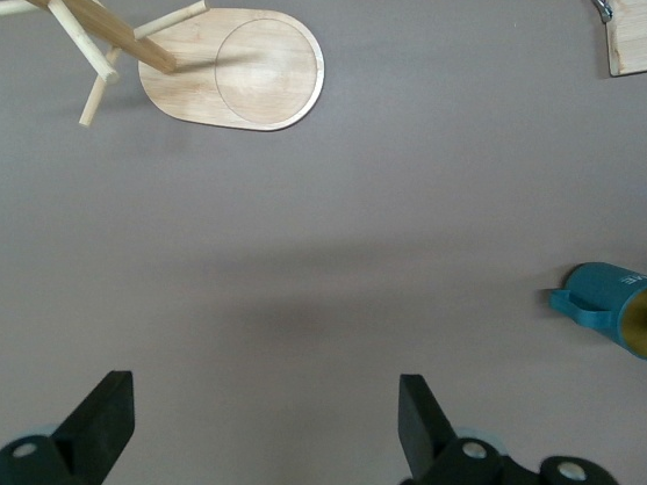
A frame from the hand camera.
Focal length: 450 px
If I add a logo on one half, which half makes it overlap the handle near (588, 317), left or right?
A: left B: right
B: right

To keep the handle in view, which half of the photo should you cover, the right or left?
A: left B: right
A: left

